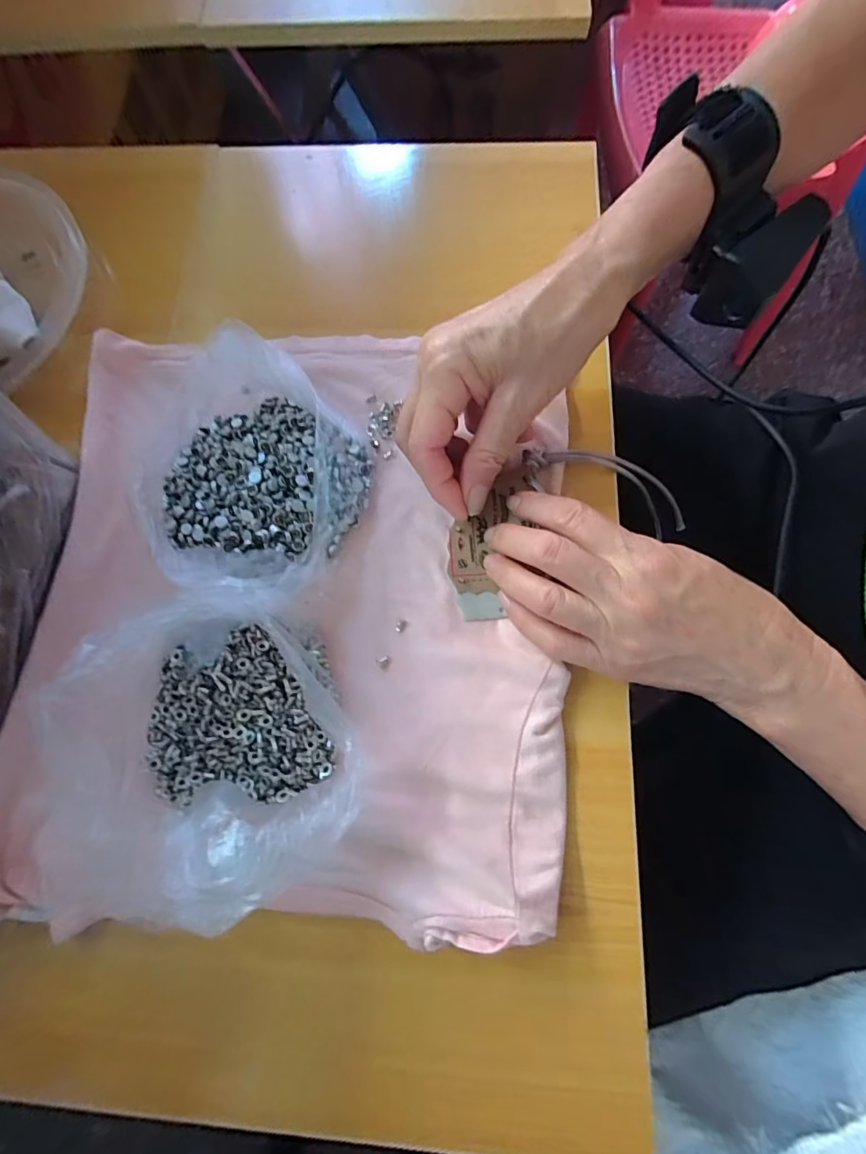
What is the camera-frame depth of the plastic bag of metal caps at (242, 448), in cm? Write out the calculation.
Edges: (296, 362), (181, 586)
True span across the line of sight ≈ 14.1 cm
Span in pixels = √((296 - 181)² + (586 - 362)²) = 252 px
Focal length ≈ 450 px
Depth = focal length × true span / span in pixels = 450 × 14.1 / 252 = 25.2 cm
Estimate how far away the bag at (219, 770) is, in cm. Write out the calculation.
Edges: (180, 604), (180, 929)
True span across the line of sight ≈ 14.6 cm
Span in pixels = 929 - 604 = 325 px
Depth = focal length × true span / span in pixels = 450 × 14.6 / 325 = 20.2 cm
